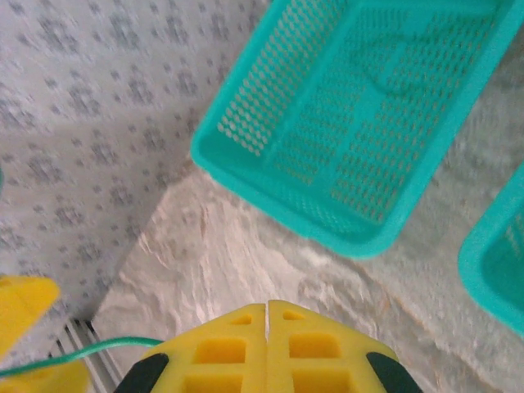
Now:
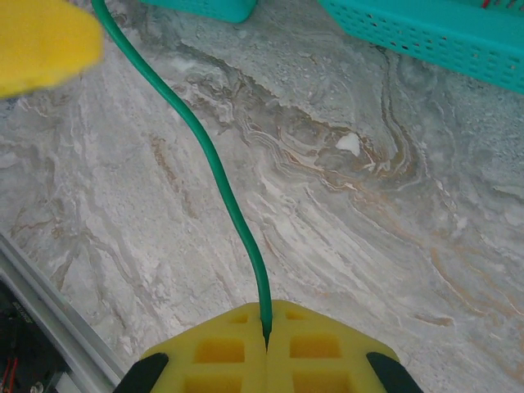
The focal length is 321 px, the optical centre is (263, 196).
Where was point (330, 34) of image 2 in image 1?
hidden
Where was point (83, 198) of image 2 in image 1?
hidden
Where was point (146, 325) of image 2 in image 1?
out of view
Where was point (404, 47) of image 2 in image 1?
out of view
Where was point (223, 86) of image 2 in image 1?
[364, 299]
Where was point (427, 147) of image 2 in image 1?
out of view
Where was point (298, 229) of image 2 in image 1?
out of view
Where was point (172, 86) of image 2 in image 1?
[304, 279]
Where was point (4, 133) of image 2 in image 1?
[125, 270]
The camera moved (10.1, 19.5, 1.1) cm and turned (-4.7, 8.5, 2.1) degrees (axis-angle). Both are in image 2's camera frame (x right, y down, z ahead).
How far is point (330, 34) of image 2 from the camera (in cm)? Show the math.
Match in image 1: hidden, so can't triangulate
Depth ≈ 30.3 cm
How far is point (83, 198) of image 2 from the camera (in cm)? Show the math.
Match in image 1: hidden, so can't triangulate
Depth ≈ 39.7 cm
